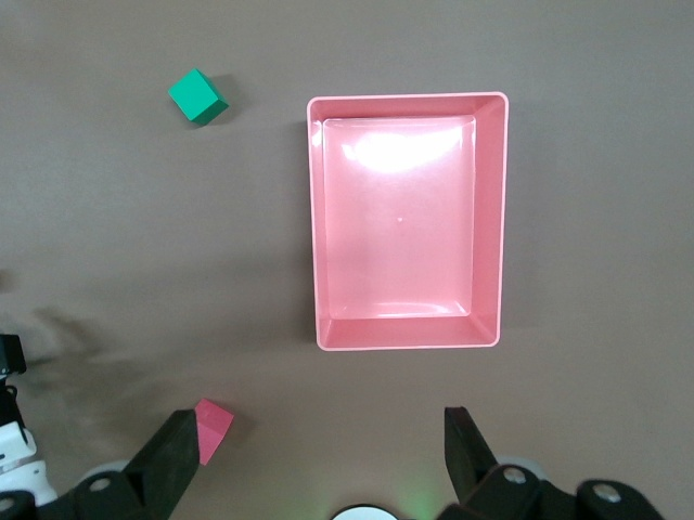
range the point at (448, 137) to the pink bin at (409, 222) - 13.3cm.
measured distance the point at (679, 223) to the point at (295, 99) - 59.1cm.
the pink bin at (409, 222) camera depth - 62.3cm.
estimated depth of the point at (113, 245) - 63.7cm.
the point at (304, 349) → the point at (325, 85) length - 39.7cm.
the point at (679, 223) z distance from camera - 61.5cm.
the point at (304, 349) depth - 66.5cm.
